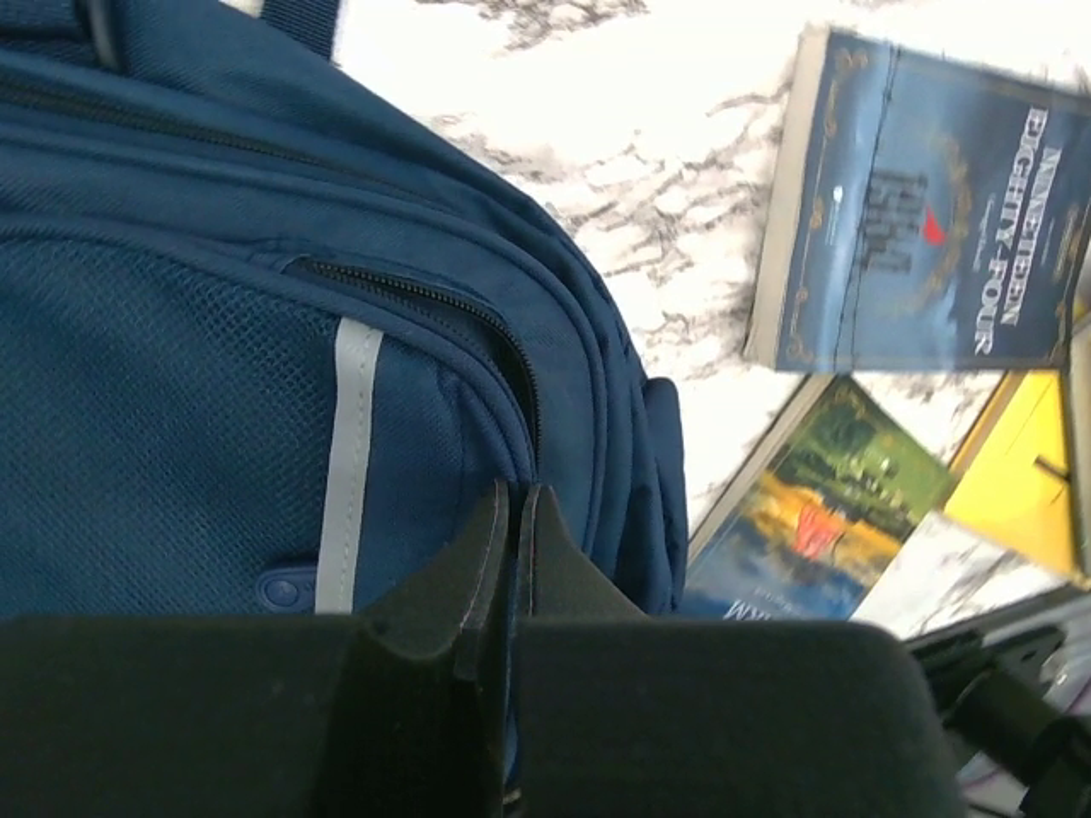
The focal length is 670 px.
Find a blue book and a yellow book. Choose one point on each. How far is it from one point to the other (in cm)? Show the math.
Blue book: pixel (926, 246), depth: about 32.6 cm
Yellow book: pixel (1013, 495), depth: about 43.3 cm
Offset across the image: about 18.0 cm
Depth offset = 43.3 - 32.6 = 10.7 cm
Distance = sqrt(offset across the image^2 + depth offset^2) = sqrt(18.0^2 + 10.7^2) = 20.9 cm
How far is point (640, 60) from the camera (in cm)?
26.2
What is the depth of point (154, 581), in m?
0.171
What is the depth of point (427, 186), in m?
0.178
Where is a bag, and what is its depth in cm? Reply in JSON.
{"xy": [290, 328], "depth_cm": 15.4}
